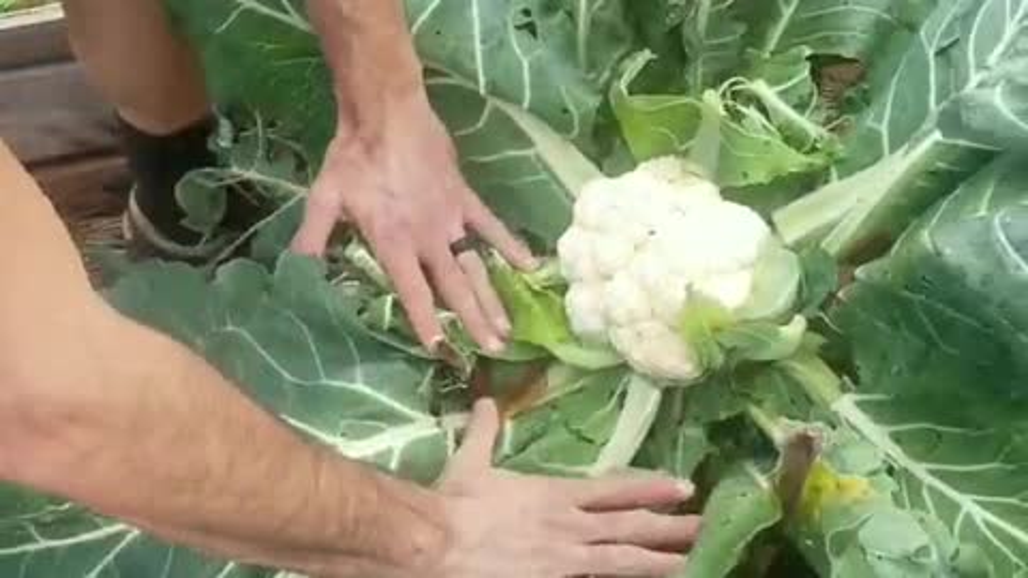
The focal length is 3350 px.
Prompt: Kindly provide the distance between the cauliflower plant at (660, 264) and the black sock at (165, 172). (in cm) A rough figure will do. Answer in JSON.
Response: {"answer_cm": 68}

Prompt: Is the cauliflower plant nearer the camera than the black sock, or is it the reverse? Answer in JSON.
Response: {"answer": "cauliflower plant"}

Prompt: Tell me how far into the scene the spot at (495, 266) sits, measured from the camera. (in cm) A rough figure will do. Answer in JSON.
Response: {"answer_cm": 257}

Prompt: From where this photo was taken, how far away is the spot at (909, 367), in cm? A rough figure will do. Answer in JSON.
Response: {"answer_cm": 241}

